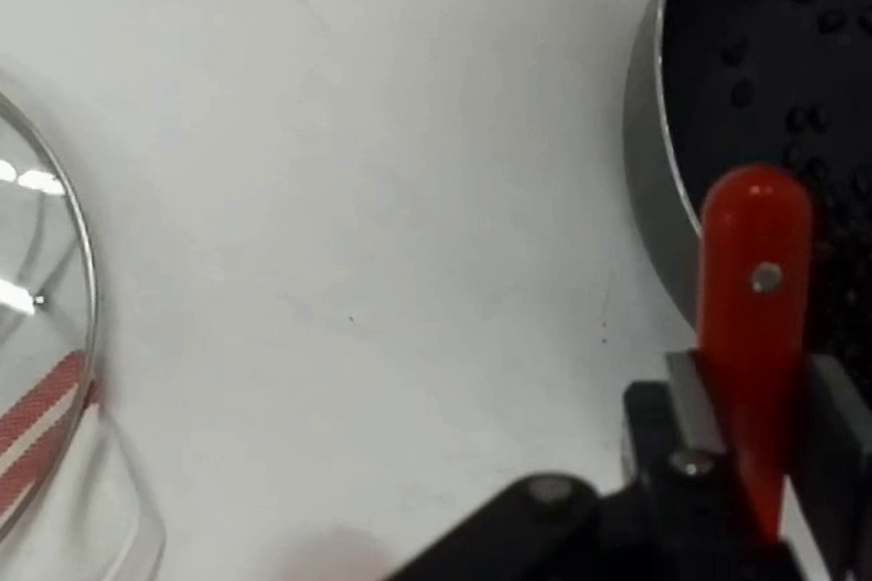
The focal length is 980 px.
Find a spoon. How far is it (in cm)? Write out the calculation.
Pixel: (753, 249)
Edge pixels: (697, 347), (804, 352)
Span in the image = sqrt((804 - 697)**2 + (352 - 347)**2) = 107 px
Real span ~ 1.8 cm
Distance = focal length * real span / span in the image = 980 * 1.8 / 107 = 16.5 cm
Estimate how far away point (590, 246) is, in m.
0.401
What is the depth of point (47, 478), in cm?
35.4
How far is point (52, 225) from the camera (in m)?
0.378
